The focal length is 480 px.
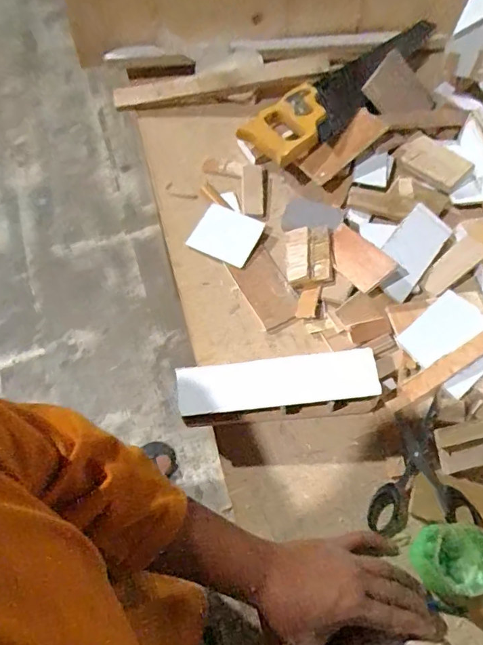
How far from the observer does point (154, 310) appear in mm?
1428

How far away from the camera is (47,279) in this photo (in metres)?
1.534

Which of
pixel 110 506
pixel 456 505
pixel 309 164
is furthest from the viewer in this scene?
pixel 309 164

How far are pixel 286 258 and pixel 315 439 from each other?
8.93 inches

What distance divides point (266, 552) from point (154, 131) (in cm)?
59.0

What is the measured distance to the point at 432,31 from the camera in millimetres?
748

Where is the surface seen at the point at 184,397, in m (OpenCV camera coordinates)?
(-0.057, 0.074, 0.471)

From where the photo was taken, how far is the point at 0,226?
162.1 centimetres

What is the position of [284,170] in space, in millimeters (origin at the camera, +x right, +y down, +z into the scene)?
(59, -210, 670)

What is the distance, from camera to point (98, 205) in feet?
5.348

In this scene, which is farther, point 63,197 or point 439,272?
point 63,197

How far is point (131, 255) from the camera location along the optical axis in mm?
1543

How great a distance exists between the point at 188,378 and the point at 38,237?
4.429 feet

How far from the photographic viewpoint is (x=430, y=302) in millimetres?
573

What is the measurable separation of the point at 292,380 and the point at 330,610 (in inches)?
7.97

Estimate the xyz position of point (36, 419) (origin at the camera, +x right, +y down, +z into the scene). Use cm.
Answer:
(-14.9, 7.1, 34.2)

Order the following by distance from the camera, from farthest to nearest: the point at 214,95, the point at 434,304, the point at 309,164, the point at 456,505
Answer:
the point at 214,95 → the point at 309,164 → the point at 434,304 → the point at 456,505

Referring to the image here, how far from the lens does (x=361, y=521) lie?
47.0 cm

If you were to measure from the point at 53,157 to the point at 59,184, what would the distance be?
98 mm

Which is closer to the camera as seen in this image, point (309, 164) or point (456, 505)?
point (456, 505)

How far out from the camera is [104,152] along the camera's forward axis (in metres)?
1.672

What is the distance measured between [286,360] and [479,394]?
221 mm

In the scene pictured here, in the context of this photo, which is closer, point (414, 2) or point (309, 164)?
point (309, 164)
